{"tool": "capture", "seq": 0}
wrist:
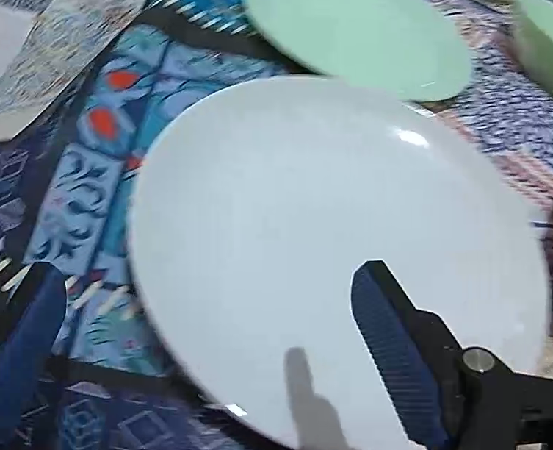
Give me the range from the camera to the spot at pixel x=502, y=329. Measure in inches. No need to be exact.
7 inches
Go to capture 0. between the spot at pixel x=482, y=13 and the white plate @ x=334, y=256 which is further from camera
the spot at pixel x=482, y=13
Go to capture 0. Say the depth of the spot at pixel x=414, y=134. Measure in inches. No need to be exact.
9 inches
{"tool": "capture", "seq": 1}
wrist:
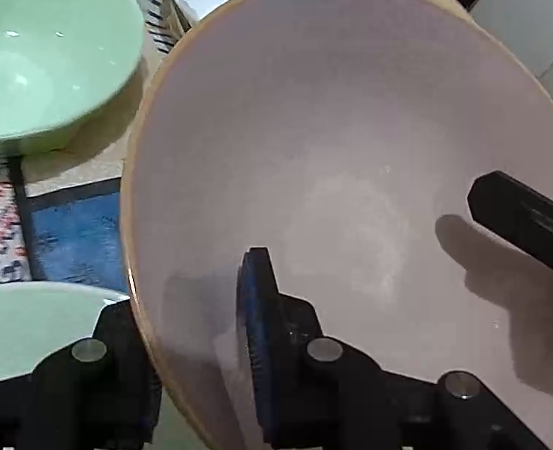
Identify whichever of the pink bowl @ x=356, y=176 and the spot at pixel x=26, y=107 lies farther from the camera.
the spot at pixel x=26, y=107
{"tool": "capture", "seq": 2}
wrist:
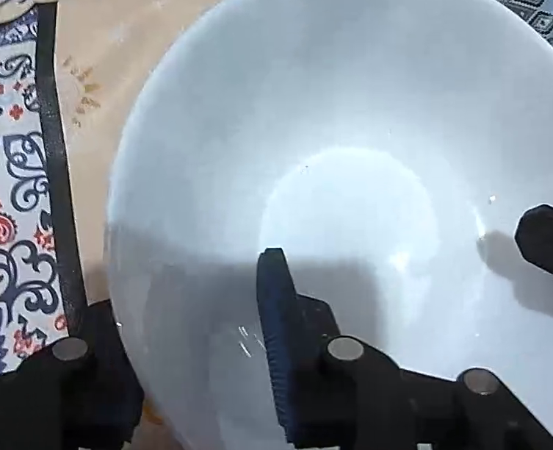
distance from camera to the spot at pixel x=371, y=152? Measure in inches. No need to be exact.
6 inches
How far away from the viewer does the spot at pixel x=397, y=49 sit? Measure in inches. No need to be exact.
5 inches
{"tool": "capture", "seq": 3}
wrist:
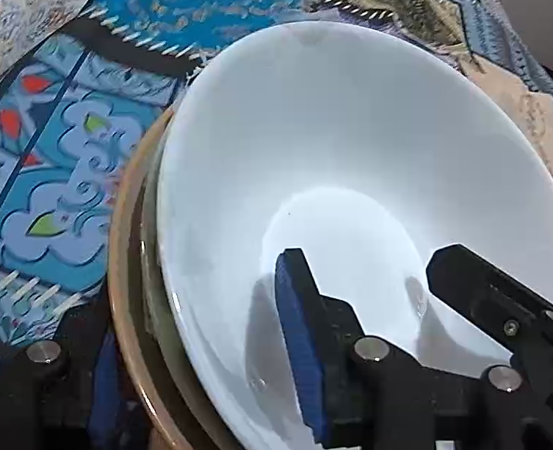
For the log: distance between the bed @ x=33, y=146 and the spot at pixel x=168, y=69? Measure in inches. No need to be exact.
4 inches
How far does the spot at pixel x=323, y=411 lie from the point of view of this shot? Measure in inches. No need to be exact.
3 inches
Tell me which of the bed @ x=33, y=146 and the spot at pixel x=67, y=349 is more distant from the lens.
the bed @ x=33, y=146
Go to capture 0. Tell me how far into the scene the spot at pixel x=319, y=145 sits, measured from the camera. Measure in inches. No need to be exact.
9 inches
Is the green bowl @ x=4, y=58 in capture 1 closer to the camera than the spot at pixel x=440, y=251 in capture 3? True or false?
false
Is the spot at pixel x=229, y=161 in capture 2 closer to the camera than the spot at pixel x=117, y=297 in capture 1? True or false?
true
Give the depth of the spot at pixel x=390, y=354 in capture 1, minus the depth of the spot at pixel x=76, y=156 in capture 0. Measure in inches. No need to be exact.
-2 inches
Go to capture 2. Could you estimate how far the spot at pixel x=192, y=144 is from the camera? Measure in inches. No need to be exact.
4 inches
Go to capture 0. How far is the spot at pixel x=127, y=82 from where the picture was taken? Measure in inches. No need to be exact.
9 inches
